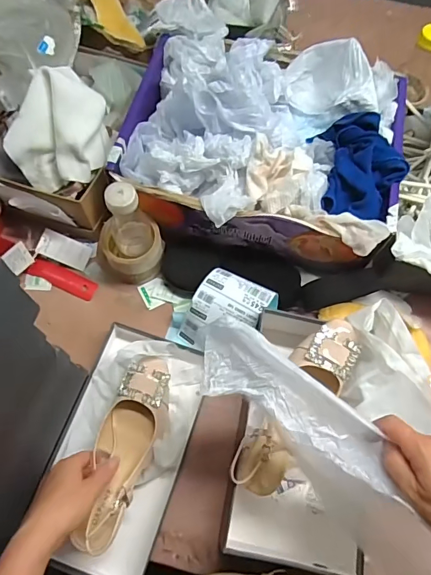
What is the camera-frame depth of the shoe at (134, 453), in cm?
53.6
